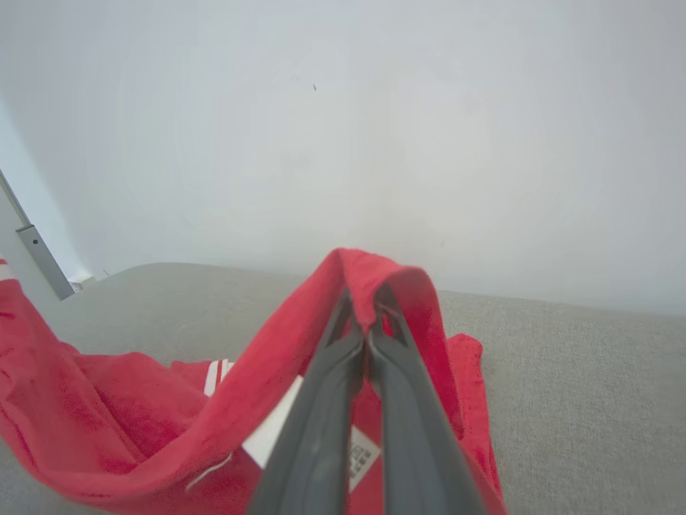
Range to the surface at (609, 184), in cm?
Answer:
41.6
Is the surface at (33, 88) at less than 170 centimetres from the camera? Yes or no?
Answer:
Yes.
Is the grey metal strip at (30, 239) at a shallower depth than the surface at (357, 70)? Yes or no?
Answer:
No.
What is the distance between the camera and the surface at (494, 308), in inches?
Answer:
14.5
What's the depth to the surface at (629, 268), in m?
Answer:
0.438
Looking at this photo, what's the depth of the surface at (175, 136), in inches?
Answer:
29.1
